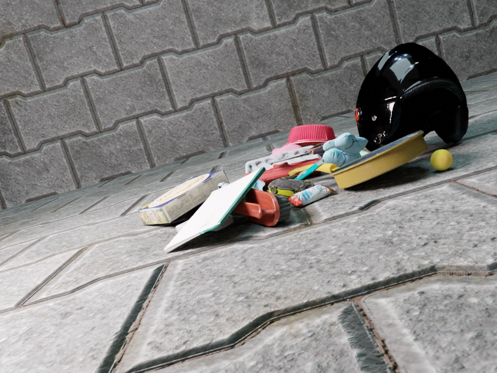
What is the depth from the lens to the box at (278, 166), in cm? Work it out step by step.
Edges: (245, 174), (318, 153)
Physical size across the view ≈ 19.7 cm
Apparent size = sqrt((318 - 245)^2 + (174 - 153)^2) = 76 px
Focal length ≈ 480 px
Distance = focal length * physical size / apparent size = 480 * 19.7 / 76 = 124.4 cm
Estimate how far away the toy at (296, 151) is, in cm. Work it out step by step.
Edges: (270, 155), (321, 145)
Physical size across the view ≈ 15.0 cm
Apparent size = sqrt((321 - 270)^2 + (155 - 145)^2) = 52 px
Distance = focal length * physical size / apparent size = 480 * 15.0 / 52 = 138.5 cm
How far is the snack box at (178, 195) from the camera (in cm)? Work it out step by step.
Edges: (143, 223), (224, 171)
Physical size across the view ≈ 23.4 cm
Apparent size = sqrt((224 - 143)^2 + (223 - 171)^2) = 96 px
Distance = focal length * physical size / apparent size = 480 * 23.4 / 96 = 117.0 cm
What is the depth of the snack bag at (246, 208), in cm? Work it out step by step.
Edges: (217, 185), (264, 185)
Physical size across the view ≈ 10.2 cm
Apparent size = 264 - 217 = 47 px
Distance = focal length * physical size / apparent size = 480 * 10.2 / 47 = 104.2 cm
